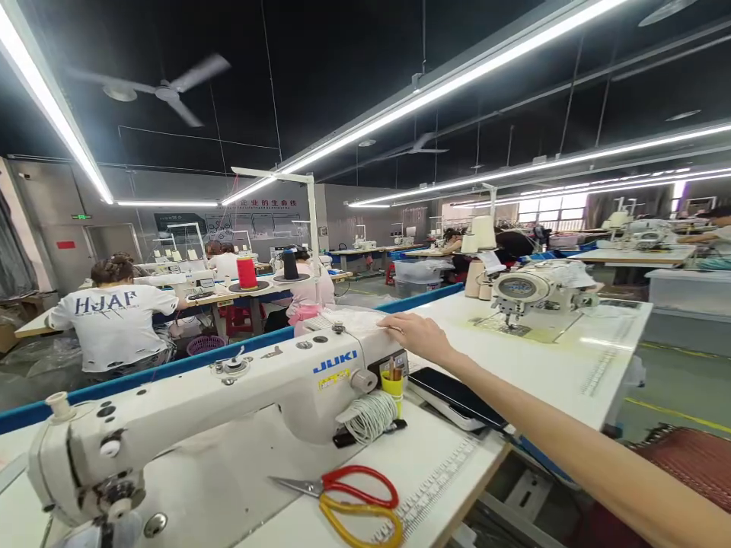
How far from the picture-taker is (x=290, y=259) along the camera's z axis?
63.4cm

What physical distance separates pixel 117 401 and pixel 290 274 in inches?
19.44

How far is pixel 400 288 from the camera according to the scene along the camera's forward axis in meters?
4.09

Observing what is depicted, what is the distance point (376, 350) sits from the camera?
46.6cm

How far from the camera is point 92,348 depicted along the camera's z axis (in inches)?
26.50

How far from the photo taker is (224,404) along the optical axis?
0.858ft

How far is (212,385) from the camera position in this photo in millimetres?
257

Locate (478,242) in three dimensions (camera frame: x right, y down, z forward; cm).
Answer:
(50.6, -20.7, 140.6)

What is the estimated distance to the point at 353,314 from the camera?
0.53 metres

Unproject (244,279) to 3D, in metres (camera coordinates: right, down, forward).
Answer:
(-0.299, 0.020, 0.544)

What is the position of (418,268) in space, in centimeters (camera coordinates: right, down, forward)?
(66.4, -10.4, 377.1)

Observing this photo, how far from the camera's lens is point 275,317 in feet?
6.01

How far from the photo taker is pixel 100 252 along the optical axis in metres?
4.32

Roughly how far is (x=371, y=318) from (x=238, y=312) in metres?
2.52
